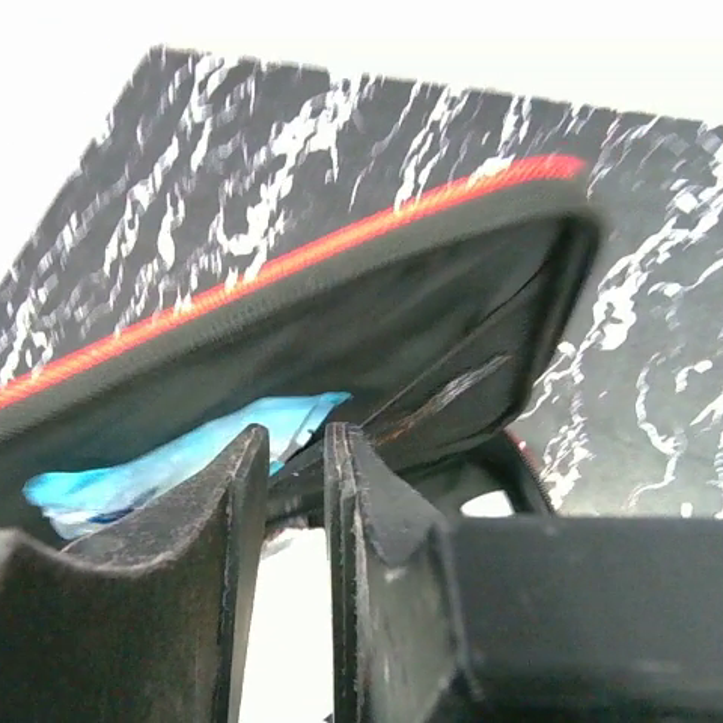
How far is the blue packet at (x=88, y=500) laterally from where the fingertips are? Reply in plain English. To be in line with the blue packet at (x=88, y=500), the fingertips should slide 2.5 in left.
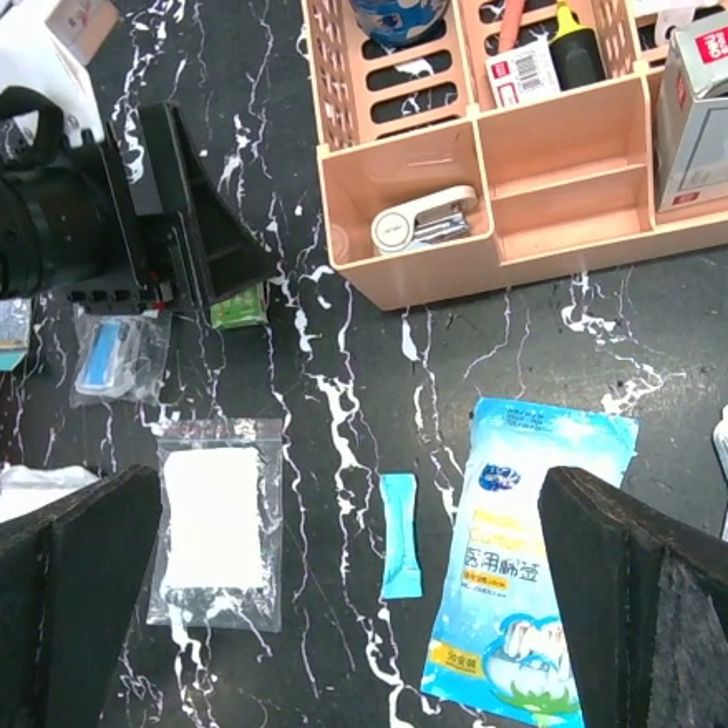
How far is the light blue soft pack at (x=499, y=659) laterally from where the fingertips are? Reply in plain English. To be in line with the light blue soft pack at (x=499, y=659), the fingertips should slide 2.9 in right.
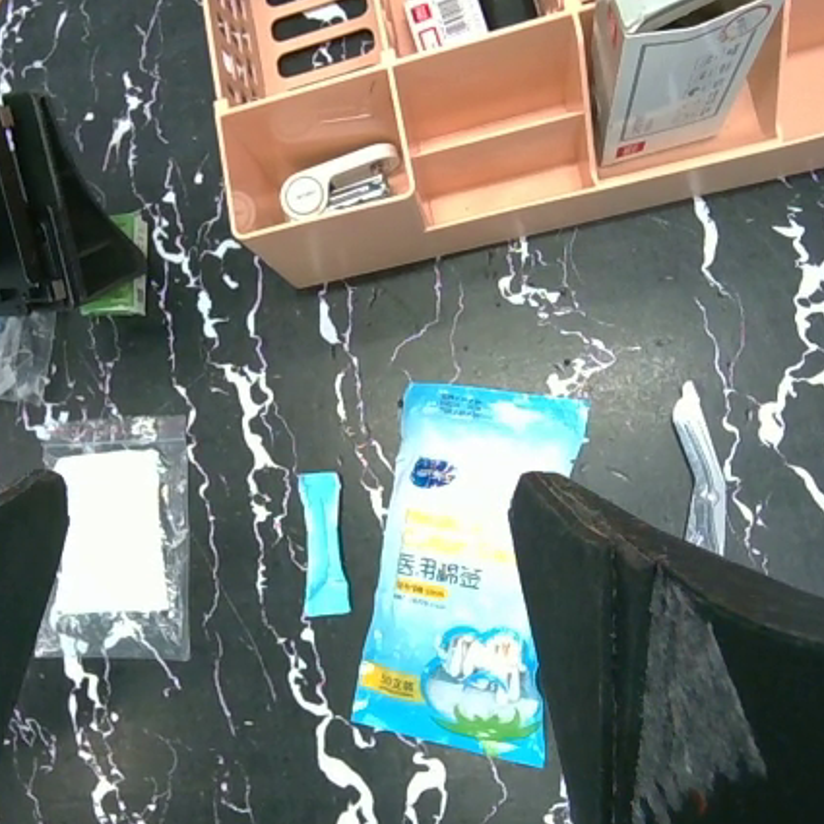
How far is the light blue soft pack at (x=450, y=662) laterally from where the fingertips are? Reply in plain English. To be in line with the light blue soft pack at (x=450, y=662), the fingertips should slide 2.7 in right.
